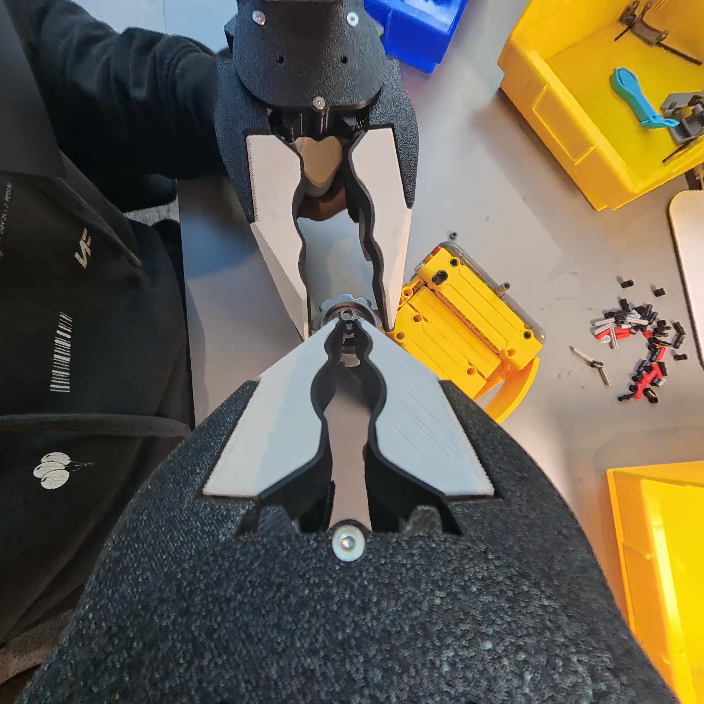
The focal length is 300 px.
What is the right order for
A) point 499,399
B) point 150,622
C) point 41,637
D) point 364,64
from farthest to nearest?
point 41,637 → point 499,399 → point 364,64 → point 150,622

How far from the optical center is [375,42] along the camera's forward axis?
14.2cm

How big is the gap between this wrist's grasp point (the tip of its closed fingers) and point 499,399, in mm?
114

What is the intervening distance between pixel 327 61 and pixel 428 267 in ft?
0.369

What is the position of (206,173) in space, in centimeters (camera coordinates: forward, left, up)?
(27.3, 13.4, 16.5)

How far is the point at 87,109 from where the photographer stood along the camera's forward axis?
0.225 meters

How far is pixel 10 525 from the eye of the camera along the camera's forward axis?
0.133 meters

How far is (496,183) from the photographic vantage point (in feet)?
1.075

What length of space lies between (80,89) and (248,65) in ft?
0.599

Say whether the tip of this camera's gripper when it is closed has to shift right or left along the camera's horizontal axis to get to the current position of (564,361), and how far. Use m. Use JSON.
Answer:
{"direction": "right", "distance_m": 0.221}

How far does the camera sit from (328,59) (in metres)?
0.140

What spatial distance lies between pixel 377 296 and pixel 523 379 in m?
0.108

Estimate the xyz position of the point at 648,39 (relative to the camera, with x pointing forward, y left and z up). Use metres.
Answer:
(0.368, -0.369, 0.389)

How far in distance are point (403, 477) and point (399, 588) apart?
23mm

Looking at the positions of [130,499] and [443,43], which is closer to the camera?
[130,499]

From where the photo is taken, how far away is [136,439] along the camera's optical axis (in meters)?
0.195

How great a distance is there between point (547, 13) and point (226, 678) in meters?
0.499

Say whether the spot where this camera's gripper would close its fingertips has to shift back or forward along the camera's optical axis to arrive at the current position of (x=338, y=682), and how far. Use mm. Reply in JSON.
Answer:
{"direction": "back", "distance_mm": 115}

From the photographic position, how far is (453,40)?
1.141 ft

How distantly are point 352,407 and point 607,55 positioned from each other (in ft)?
1.733

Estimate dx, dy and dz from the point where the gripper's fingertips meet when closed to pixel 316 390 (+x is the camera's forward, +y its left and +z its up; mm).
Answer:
(-60, 11, -26)

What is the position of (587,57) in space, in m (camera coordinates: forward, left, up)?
(0.360, -0.288, 0.359)

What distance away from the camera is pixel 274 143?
14.2 centimetres

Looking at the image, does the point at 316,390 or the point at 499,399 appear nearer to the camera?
the point at 316,390

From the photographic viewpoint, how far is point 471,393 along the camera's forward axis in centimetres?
18.7

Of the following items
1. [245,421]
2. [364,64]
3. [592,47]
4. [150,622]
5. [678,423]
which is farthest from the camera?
[592,47]
